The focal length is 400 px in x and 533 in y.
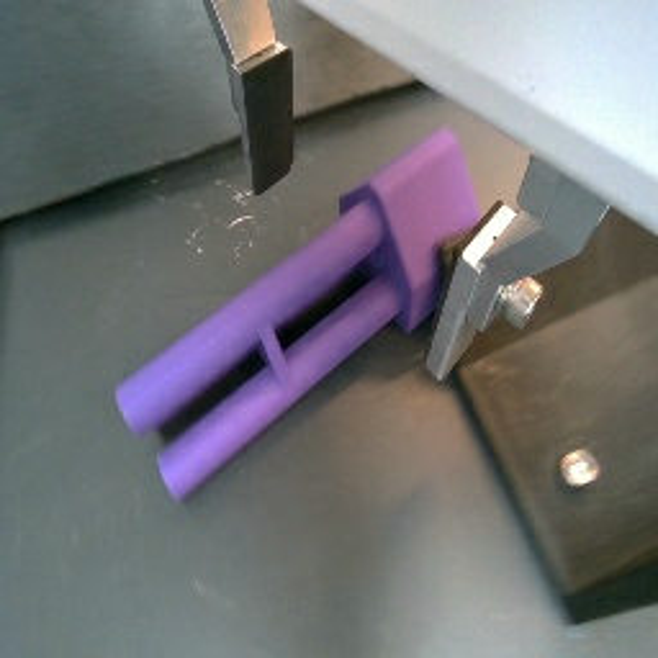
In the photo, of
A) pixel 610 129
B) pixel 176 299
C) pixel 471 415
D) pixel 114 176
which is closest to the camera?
pixel 610 129

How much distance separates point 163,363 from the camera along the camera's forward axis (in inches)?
5.55

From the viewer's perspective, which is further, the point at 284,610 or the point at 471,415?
the point at 471,415

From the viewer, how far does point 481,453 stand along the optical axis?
16.1 centimetres

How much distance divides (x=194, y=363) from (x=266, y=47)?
8.2 cm

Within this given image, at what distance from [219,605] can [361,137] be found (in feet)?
0.67

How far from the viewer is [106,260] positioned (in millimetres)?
215

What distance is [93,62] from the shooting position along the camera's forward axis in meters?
0.22

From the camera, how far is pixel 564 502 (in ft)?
0.47

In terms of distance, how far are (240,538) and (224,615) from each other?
20 mm

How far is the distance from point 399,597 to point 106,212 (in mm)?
215

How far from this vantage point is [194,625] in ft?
0.46

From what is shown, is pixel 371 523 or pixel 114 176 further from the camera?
pixel 114 176

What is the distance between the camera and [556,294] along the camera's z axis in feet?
0.57

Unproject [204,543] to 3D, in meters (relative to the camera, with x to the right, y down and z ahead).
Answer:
(-0.044, 0.060, 0.151)

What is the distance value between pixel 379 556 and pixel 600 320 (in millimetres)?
125

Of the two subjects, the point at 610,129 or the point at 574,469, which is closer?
the point at 610,129

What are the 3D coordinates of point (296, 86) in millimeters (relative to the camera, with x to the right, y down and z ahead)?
(-15, -111, 240)

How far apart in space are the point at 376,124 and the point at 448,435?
0.520ft

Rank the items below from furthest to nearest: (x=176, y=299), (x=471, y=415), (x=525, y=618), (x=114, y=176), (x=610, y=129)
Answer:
(x=114, y=176) → (x=176, y=299) → (x=471, y=415) → (x=525, y=618) → (x=610, y=129)

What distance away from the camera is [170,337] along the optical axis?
192 mm

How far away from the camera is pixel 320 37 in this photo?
24.0 cm

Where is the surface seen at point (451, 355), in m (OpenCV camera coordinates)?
(0.043, 0.006, 0.134)
